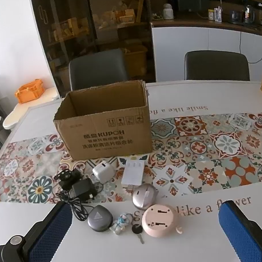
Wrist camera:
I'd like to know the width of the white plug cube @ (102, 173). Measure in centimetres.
4.9
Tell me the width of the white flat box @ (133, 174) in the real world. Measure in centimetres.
4.9
